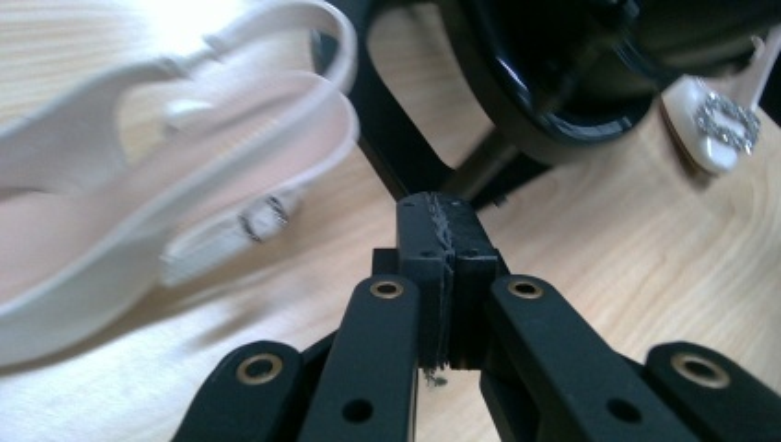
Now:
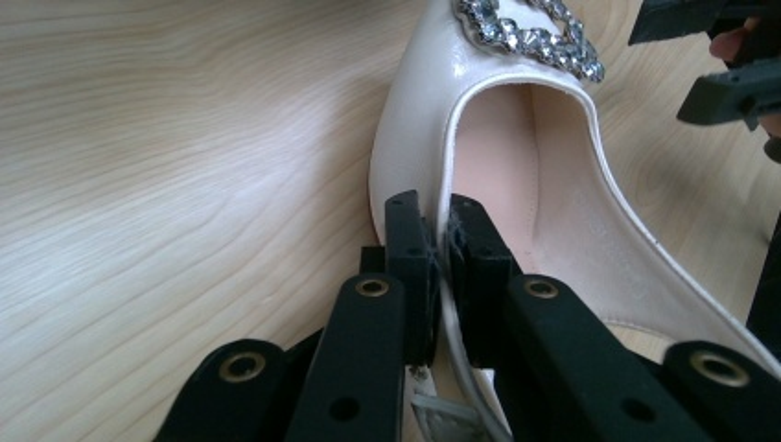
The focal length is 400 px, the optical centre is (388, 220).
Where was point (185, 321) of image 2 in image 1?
out of view
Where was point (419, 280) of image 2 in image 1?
on the gripper
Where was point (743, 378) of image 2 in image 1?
on the gripper
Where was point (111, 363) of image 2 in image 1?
out of view
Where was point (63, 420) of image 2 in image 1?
out of view
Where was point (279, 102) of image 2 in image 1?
hidden
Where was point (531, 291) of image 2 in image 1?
on the gripper
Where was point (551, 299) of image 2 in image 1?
on the gripper
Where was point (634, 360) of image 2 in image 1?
on the gripper
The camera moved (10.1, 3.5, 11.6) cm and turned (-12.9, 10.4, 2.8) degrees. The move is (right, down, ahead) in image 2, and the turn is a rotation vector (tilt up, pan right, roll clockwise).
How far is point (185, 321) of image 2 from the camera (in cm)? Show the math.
Match in image 1: out of view, so can't triangulate
Depth ≈ 12.0 cm
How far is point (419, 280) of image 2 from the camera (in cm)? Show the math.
Match in image 1: it moves with the camera, so can't triangulate
Depth ≈ 8.0 cm
